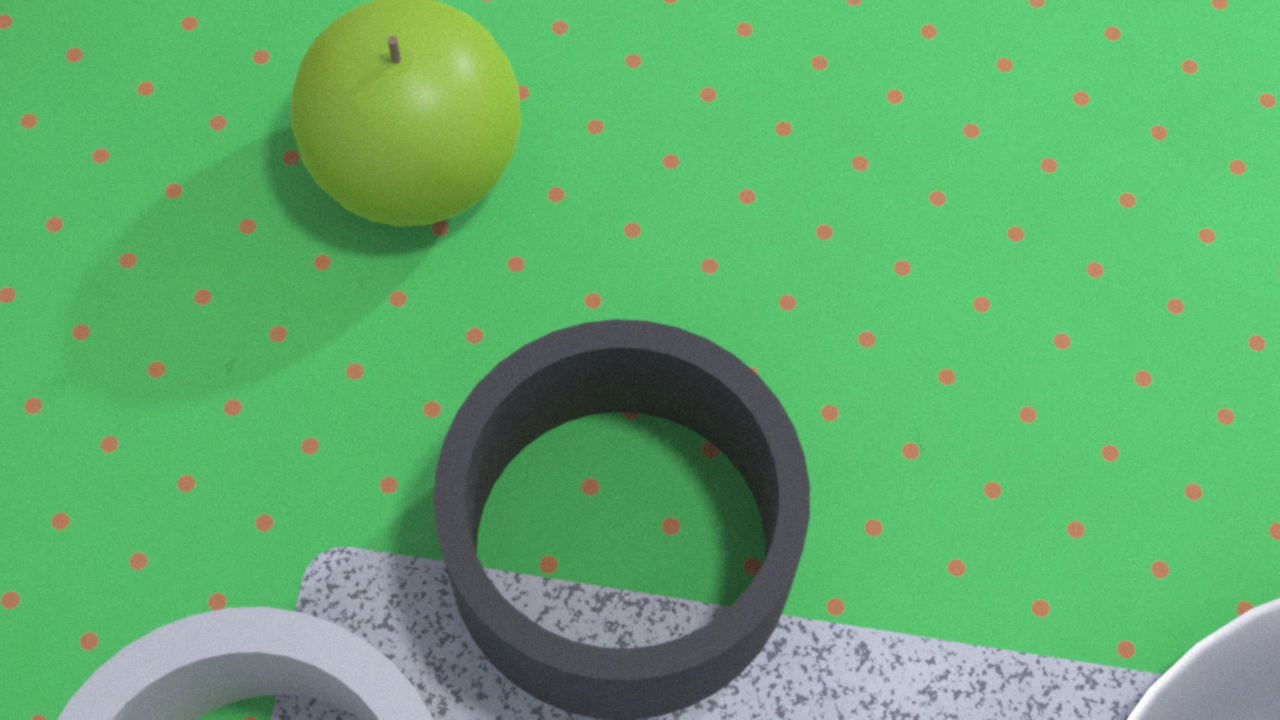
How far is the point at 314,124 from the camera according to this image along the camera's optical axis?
1.757 feet

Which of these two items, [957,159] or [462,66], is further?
[957,159]

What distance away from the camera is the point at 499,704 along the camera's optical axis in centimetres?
52.7

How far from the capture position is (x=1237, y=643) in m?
0.516

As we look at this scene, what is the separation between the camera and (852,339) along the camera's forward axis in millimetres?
565

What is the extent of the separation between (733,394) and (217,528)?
14.3 centimetres

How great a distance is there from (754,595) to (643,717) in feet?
0.186

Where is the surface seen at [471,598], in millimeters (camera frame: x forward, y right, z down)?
(488, -40, 56)

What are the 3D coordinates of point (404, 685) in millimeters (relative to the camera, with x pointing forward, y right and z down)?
(480, -55, 76)

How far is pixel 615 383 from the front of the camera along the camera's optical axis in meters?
0.535

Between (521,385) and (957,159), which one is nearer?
(521,385)

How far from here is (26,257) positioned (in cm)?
57.1

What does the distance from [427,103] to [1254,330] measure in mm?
234

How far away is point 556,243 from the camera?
574 millimetres

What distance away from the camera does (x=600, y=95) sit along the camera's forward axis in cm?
59.1

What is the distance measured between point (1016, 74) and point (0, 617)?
1.044ft

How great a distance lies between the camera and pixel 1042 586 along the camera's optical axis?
54.1 cm

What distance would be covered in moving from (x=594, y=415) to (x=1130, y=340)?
14.9cm

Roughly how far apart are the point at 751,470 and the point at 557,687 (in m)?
0.079

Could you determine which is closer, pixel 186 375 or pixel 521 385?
pixel 521 385

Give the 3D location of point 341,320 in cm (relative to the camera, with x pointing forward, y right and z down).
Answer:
(56.5, -8.2, -1.1)
